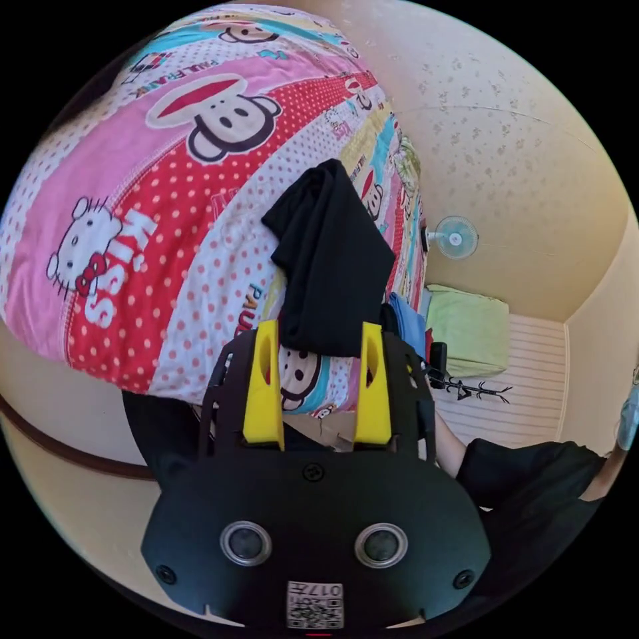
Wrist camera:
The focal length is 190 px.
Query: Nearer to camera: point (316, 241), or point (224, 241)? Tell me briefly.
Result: That's point (224, 241).
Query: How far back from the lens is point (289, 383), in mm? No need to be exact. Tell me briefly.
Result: Point (289, 383) sits about 271 millimeters away.
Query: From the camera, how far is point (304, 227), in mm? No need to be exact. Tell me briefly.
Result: Maybe 229 millimeters.
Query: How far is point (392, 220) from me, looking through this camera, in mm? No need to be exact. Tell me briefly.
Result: About 621 millimeters from the camera.
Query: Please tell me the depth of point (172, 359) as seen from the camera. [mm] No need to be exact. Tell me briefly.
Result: Around 138 millimeters.
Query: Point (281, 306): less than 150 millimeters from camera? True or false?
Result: false
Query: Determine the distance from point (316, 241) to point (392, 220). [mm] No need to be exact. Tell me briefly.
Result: I get 555 millimeters.
